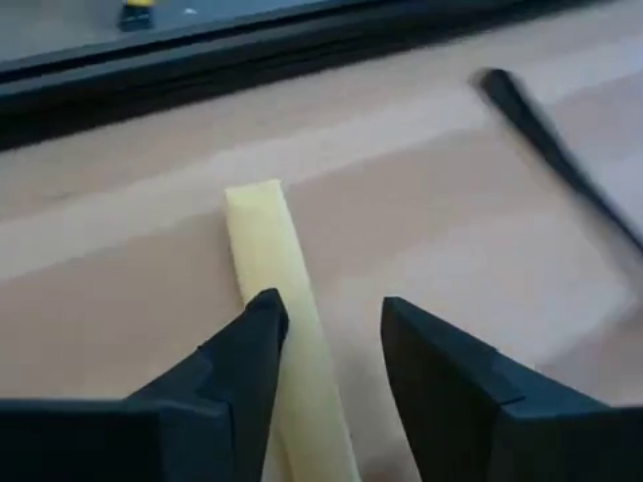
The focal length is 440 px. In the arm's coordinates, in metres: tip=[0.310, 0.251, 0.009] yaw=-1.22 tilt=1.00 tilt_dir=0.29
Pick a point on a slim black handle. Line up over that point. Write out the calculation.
Slim black handle: at (579, 181)
Where the gripper would land: (318, 328)
Error right in the image ≈ 0.106 m
Error up in the image ≈ 0.069 m
Image right, in the arm's axes = (cos(yaw), sin(yaw)) = (cos(-1.22), sin(-1.22)) = (0.344, -0.939)
Image up, in the arm's axes = (-sin(yaw), cos(yaw)) = (0.939, 0.344)
Move = error right × image right + error up × image up = 0.106 × (0.344, -0.939) + 0.069 × (0.939, 0.344) = (0.101, -0.076) m
Target = tip + move = (0.310, 0.251) + (0.101, -0.076) = (0.411, 0.175) m
Distance to move = √(0.101² + (-0.076)²) = 0.126 m
Already lined up (within 0.02 m)? 0.126 ≥ 0.02, so no
